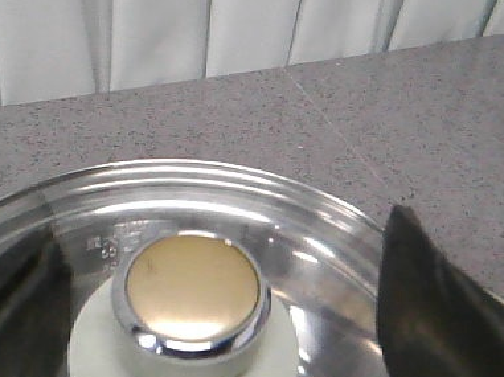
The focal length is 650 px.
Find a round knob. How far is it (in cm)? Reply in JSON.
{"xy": [191, 296], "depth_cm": 17.8}
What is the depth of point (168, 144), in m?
0.55
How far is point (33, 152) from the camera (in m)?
0.52
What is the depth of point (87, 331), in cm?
19.4
